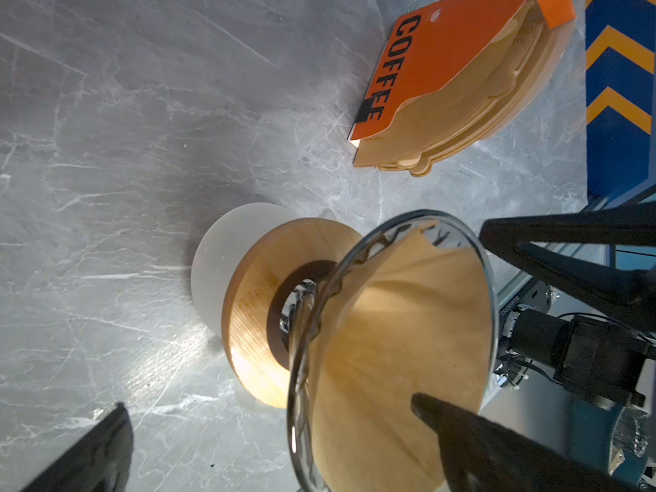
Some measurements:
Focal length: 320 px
1. The point at (110, 250) closer than the point at (204, 213)?
yes
2. Depth ordering question: the point at (428, 378) in front of the point at (596, 96) relative to the camera?
yes
3. What depth would a depth sensor at the camera report for the point at (442, 54) (millimetres)? Roughly is fine. Don't use digits.
two hundred thirty-seven millimetres
4. depth from camera for the point at (156, 57)
In millimetres, please. Roughly is fine. Don't use digits.
one hundred eighty-nine millimetres
5. I'd like the distance from the camera to the point at (229, 103). In millimetres, please. Roughly is fine. Don't use digits.
two hundred twenty millimetres
6. Roughly how far is the point at (442, 54) from the point at (229, 103) in the actual scene (millimetres)? Roughly is fine. Don't use digits.
one hundred fifty-five millimetres
7. How far is the point at (204, 213) from the point at (428, 378) (millimetres)? Roughly is fine. Don't use digits.
one hundred seventy-two millimetres
